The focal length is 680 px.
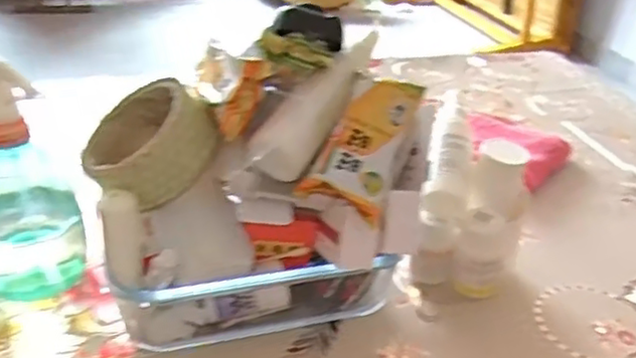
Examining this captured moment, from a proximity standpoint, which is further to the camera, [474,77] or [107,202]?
[474,77]

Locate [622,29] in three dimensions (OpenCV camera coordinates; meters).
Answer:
(1.019, -0.500, 2.262)

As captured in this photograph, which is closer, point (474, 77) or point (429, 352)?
point (429, 352)

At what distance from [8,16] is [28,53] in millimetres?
154

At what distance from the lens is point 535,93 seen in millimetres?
876

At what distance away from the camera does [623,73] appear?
2264 mm

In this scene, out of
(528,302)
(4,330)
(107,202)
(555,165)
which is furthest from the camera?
(555,165)

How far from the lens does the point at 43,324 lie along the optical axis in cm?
47.4

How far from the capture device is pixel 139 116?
482 millimetres

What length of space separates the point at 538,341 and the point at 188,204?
0.27 m

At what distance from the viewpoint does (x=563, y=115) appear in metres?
0.81

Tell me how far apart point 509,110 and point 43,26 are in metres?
1.99

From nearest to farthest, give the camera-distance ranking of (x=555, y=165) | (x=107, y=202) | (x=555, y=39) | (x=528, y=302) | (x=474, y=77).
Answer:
(x=107, y=202) → (x=528, y=302) → (x=555, y=165) → (x=474, y=77) → (x=555, y=39)

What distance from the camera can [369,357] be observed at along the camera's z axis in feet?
1.53

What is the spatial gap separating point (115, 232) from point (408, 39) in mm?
2334

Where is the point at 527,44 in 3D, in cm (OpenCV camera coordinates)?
(71.3, -45.6, 229.5)

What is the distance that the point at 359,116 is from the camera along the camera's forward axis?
0.42 meters

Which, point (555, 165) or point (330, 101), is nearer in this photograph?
point (330, 101)

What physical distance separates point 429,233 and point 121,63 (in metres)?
2.06

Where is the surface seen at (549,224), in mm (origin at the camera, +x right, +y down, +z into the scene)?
(208, 41, 606)

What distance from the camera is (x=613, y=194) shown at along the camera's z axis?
26.24 inches

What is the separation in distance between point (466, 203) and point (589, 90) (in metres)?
0.47

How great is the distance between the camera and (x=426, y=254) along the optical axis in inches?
20.33
